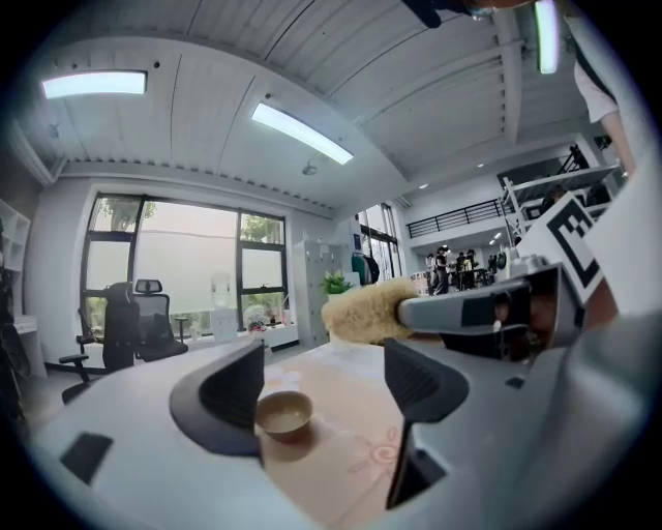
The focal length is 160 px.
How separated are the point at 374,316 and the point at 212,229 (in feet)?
9.994

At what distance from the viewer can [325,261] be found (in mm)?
2919

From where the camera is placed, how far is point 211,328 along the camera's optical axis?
2.091m

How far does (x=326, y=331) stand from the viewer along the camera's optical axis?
2.619 m

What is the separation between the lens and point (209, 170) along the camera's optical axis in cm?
186.8

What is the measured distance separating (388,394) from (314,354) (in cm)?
34.8

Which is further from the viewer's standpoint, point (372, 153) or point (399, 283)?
point (372, 153)

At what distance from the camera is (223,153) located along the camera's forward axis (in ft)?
5.441

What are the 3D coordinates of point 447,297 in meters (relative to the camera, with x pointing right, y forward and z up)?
(0.086, 0.095, -0.025)

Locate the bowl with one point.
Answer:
(284, 414)

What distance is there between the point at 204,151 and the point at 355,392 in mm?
2810

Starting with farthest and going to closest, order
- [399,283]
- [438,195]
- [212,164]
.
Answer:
[438,195]
[212,164]
[399,283]

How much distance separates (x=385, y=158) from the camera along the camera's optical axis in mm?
1889

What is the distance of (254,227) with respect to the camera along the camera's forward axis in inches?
112.46

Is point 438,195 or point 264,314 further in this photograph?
point 438,195

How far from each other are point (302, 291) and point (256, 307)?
2.875ft

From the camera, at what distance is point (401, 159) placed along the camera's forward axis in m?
2.163

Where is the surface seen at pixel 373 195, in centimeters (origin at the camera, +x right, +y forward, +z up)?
(96.4, 304.7, 144.9)
